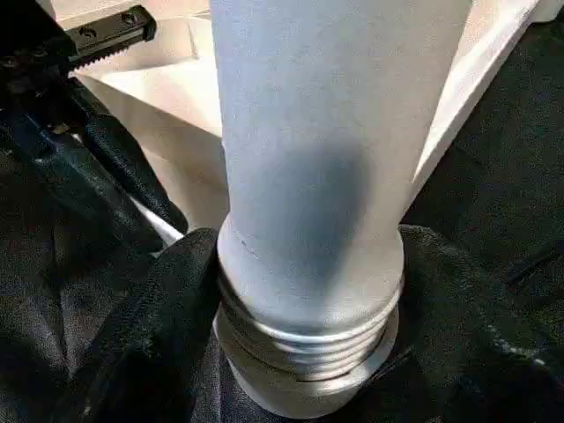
depth order the spot at pixel [516, 287] vs the spot at pixel [332, 311] - farther: spot at pixel [516, 287]
d(the spot at pixel [516, 287], the spot at pixel [332, 311]) (centimeters): 16
